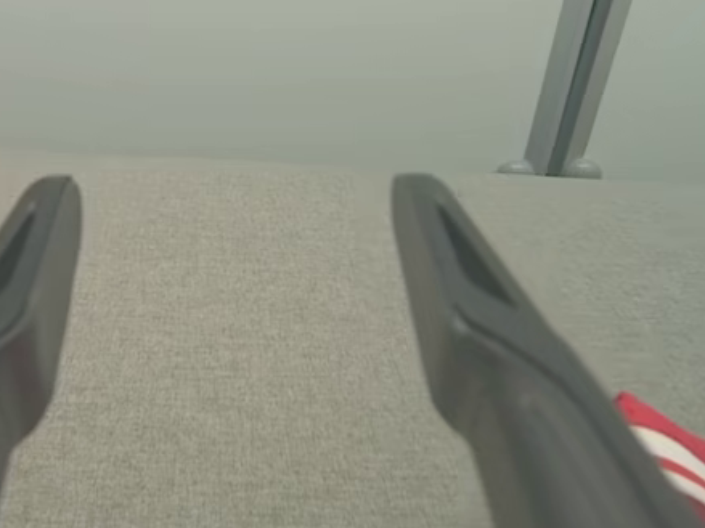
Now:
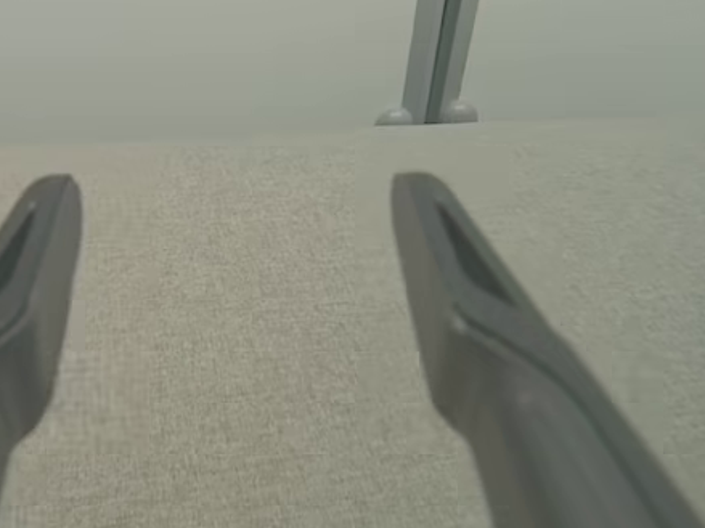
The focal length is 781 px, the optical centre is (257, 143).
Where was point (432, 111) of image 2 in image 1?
[555, 166]
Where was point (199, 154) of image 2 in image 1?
[339, 183]
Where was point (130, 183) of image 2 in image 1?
[275, 204]
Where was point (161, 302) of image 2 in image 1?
[308, 316]
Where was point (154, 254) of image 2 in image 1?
[300, 271]
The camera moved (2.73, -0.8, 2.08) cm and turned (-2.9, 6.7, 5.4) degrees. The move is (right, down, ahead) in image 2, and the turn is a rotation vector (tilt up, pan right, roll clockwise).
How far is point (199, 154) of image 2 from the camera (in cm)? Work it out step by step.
In image 1: (339, 183)
Lens distortion: small
With the camera's turn undone = (339, 183) rotated by (2.9, -6.7, -5.4) degrees = (249, 140)
Shift in x = 249 - 199 = 50 px
Pixels from centre = 249 - 257 = -8 px
Depth = (focal length * move right - pixels from centre * move ahead) / shift = (781 * 2.73 - (-8) * 2.08) / 50 = (2132.13 - (-16.64)) / 50 = 2148.77 / 50 = 43.0 cm
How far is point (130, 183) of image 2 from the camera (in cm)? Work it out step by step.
In image 1: (275, 204)
Lens distortion: small
With the camera's turn undone = (275, 204) rotated by (2.9, -6.7, -5.4) degrees = (187, 167)
Shift in x = 187 - 130 = 57 px
Pixels from centre = 187 - 257 = -70 px
Depth = (focal length * move right - pixels from centre * move ahead) / shift = (781 * 2.73 - (-70) * 2.08) / 57 = (2132.13 - (-145.6)) / 57 = 2277.73 / 57 = 40.0 cm
